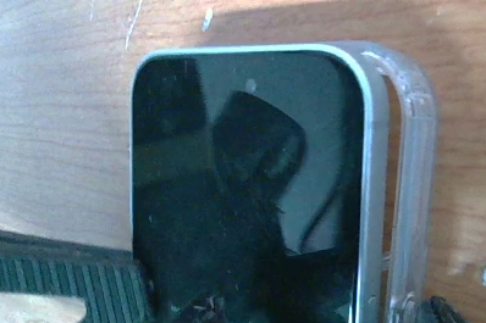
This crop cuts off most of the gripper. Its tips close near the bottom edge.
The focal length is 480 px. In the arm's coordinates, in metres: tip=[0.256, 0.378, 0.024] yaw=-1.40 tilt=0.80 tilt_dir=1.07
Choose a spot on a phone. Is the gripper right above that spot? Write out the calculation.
Phone: at (260, 140)
Where the gripper would land: (323, 313)
Error right in the picture ≈ -0.010 m
Error up in the picture ≈ 0.034 m
Picture right, in the arm's axes = (cos(yaw), sin(yaw)) = (cos(-1.40), sin(-1.40)) = (0.170, -0.985)
Picture up, in the arm's axes = (-sin(yaw), cos(yaw)) = (0.985, 0.170)
Move = error right * picture right + error up * picture up = -0.010 * (0.170, -0.985) + 0.034 * (0.985, 0.170) = (0.032, 0.016) m
Target = tip + move = (0.256, 0.378) + (0.032, 0.016) = (0.288, 0.394) m
Distance to move = sqrt(0.032^2 + 0.016^2) = 0.036 m
Lined up (within 0.02 m)? 0.036 >= 0.02, so no
